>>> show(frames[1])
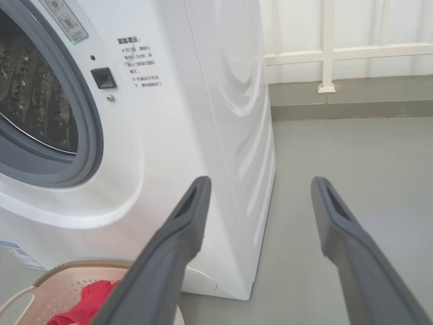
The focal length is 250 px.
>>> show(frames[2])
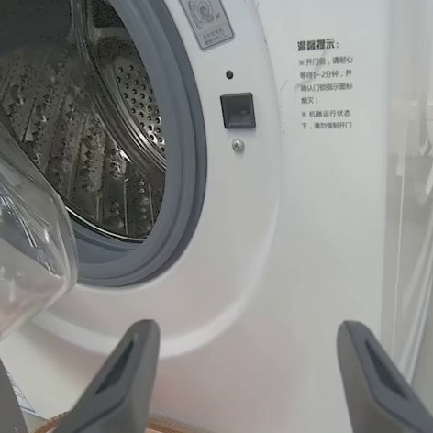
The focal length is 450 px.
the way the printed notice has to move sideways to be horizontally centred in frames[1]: right.
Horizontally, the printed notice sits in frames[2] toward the right.
